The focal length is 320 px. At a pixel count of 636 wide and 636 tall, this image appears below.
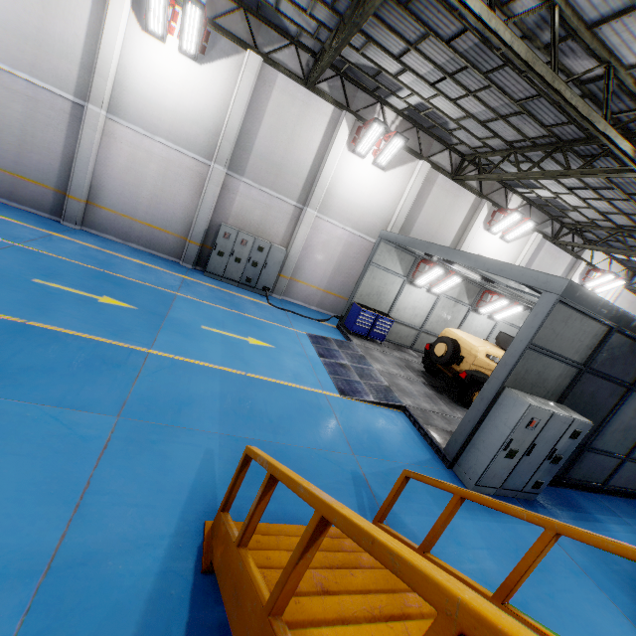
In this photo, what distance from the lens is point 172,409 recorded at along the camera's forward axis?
5.11 metres

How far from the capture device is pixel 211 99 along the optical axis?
37.2 feet

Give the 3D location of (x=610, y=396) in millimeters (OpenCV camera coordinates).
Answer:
(7046, 1878, 7656)

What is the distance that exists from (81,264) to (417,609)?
1042 centimetres

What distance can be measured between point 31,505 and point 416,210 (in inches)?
611

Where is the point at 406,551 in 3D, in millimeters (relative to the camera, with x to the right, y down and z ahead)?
(344, 900, 1229)

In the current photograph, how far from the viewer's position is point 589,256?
1878cm

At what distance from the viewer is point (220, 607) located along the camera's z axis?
2.98 m

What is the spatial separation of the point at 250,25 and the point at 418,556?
1488 centimetres

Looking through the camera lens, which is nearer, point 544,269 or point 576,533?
point 576,533

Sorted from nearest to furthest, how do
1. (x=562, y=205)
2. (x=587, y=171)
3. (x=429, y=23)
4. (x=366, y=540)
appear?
(x=366, y=540)
(x=429, y=23)
(x=587, y=171)
(x=562, y=205)

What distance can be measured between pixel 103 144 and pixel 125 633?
44.0 feet

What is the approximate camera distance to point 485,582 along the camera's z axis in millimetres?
4535

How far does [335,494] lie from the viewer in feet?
16.1

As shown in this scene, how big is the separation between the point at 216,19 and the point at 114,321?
10.8 m

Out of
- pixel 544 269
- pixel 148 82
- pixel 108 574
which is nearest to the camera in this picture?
pixel 108 574

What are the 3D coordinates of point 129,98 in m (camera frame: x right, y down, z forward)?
(-6.38, -7.42, 10.77)

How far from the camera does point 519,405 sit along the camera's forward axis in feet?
20.1

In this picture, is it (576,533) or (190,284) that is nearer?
(576,533)

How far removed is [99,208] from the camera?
11.7 m

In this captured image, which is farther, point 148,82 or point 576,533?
point 148,82

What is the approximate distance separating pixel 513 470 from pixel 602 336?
343 cm

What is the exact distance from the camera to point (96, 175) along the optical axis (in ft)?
37.1
